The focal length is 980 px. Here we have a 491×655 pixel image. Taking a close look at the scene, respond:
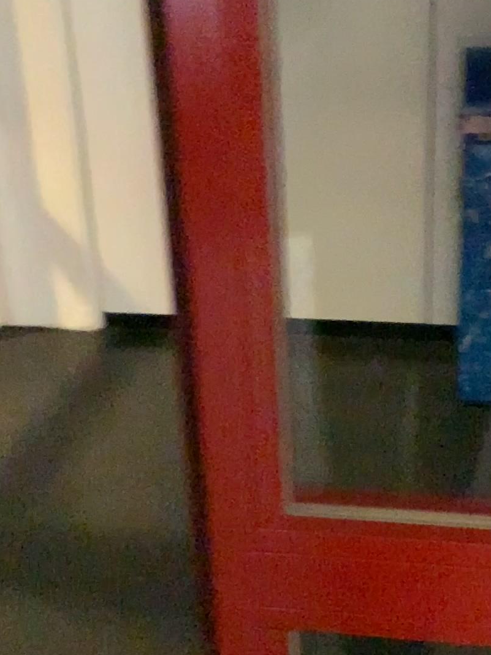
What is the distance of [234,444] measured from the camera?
725 mm

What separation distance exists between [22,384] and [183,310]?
9.27 ft

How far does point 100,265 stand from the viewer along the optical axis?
372 centimetres

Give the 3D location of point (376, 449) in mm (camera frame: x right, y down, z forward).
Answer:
(384, 354, 2878)

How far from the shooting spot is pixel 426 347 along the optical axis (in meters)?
3.39

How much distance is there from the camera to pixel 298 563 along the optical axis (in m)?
0.74

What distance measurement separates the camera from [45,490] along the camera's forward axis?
281 centimetres

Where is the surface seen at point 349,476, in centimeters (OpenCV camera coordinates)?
(29, 42, 277)

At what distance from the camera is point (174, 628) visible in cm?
223

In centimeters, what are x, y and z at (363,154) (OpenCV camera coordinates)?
(18, -27, 153)

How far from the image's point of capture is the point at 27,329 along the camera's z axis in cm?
388

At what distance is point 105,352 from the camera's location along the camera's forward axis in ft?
11.9

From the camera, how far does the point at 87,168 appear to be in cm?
360
